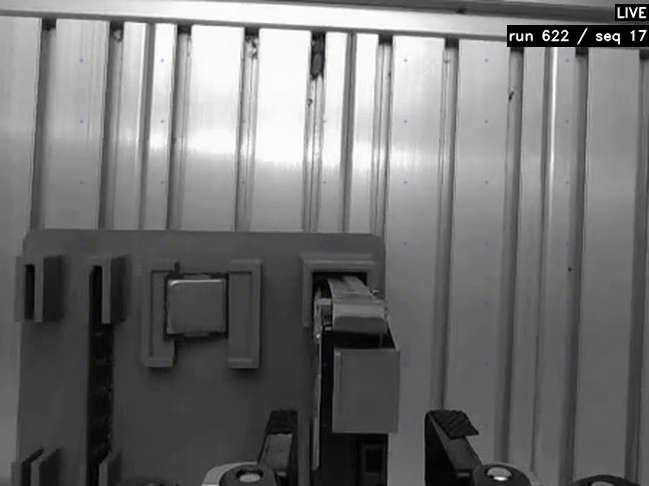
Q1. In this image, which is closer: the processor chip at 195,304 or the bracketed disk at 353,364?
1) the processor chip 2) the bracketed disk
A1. 2

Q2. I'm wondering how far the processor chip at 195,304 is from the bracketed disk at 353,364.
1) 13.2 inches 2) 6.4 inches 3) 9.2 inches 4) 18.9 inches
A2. 2

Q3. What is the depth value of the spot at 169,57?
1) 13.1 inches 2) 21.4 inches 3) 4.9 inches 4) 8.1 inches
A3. 1

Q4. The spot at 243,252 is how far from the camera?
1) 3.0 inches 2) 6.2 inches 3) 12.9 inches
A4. 3

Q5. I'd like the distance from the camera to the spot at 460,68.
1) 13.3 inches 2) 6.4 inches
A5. 1

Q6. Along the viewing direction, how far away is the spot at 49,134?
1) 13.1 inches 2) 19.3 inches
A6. 1

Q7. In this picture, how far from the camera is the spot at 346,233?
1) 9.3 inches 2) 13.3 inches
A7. 2

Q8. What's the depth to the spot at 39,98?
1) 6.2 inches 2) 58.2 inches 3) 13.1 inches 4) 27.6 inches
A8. 3

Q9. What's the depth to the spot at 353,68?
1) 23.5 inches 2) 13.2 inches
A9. 2

